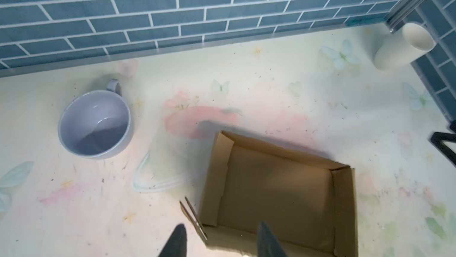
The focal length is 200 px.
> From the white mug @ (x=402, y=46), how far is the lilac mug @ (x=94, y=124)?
75.9 cm
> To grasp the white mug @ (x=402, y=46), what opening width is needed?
8.5 cm
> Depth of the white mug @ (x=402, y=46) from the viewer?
51.1 cm
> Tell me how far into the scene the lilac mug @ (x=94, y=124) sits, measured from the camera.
42.8 cm
